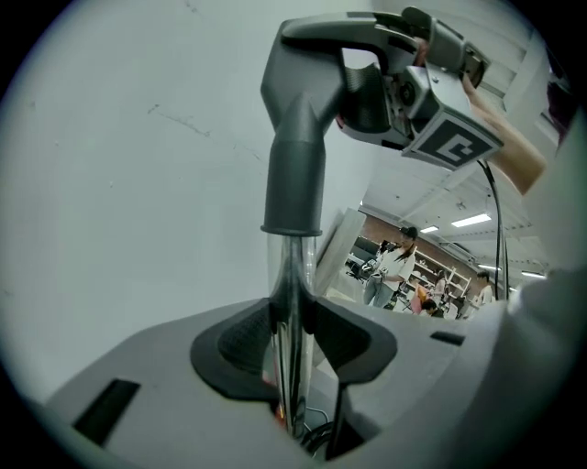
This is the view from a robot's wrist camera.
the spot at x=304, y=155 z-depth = 0.08 metres
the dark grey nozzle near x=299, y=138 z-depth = 0.08 metres
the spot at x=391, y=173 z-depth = 2.55 metres
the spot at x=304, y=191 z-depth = 0.09 metres
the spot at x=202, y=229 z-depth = 0.22 metres
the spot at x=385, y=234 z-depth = 5.04 metres
